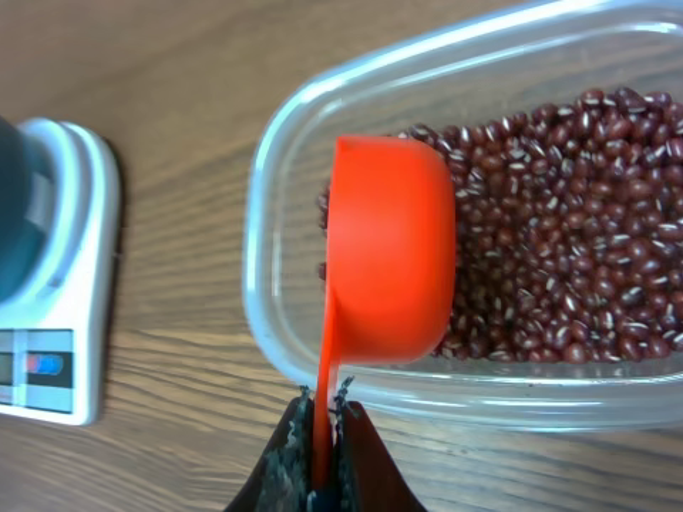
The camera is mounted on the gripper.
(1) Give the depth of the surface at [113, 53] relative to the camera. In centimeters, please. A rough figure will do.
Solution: 39 centimeters
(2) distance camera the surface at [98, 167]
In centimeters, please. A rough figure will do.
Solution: 32 centimeters
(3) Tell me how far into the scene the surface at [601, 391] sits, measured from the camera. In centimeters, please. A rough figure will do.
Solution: 11 centimeters
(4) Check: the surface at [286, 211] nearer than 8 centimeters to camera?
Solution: no
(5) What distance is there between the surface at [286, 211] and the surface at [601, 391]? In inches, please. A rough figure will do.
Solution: 5 inches
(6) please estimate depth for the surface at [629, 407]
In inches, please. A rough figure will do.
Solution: 4 inches
